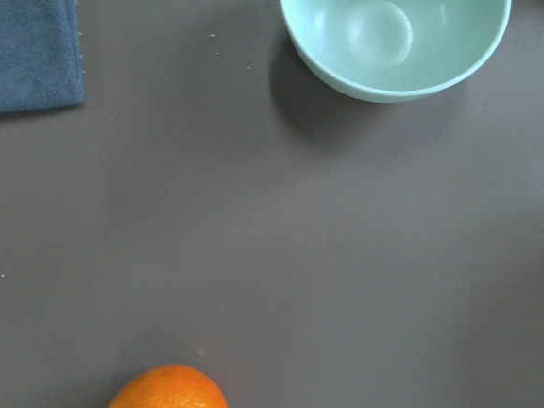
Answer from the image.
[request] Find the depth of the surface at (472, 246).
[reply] 29.5 cm.
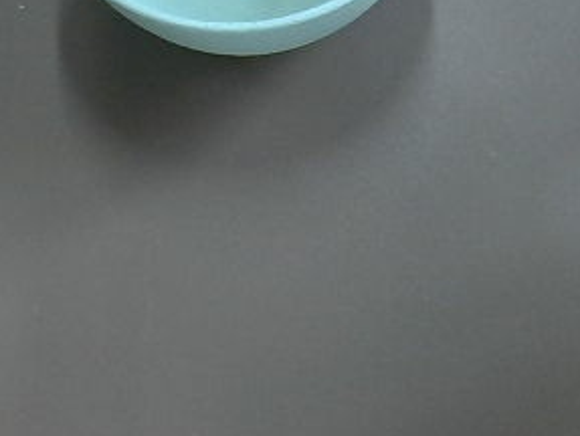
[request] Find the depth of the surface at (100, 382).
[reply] 31.7 cm.
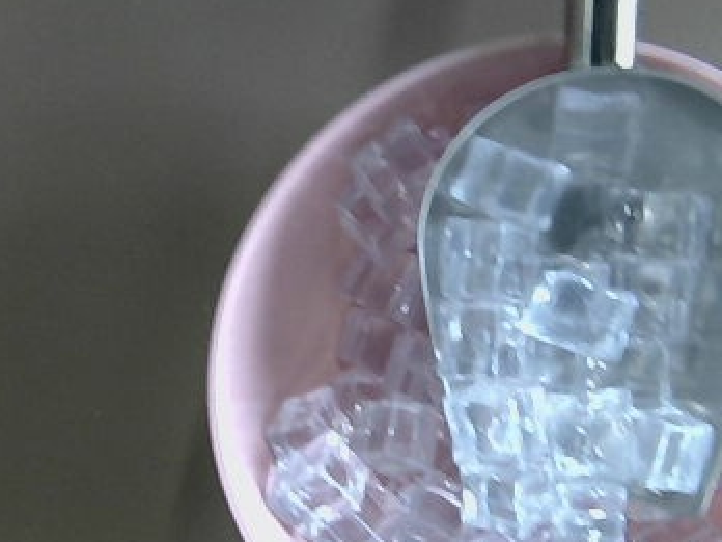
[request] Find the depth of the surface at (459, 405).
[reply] 28.5 cm.
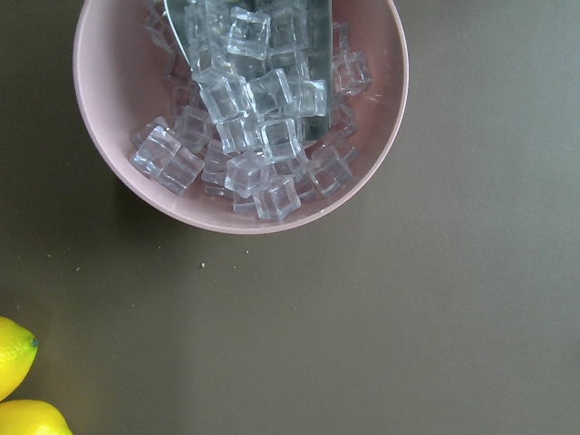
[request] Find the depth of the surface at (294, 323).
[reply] 35.3 cm.
